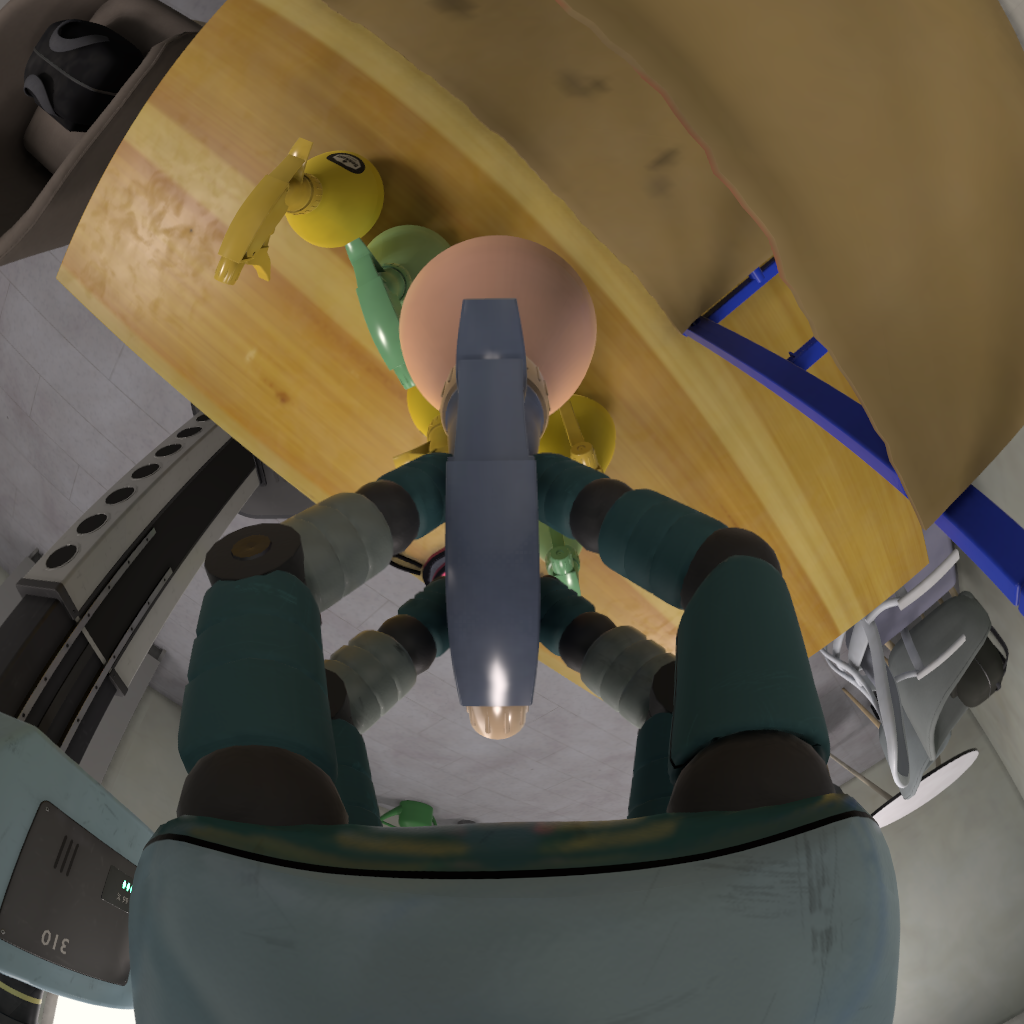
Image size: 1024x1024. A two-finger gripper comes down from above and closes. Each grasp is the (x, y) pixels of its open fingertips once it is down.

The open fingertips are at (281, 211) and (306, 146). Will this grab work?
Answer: No

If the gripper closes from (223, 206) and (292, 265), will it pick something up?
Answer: Yes

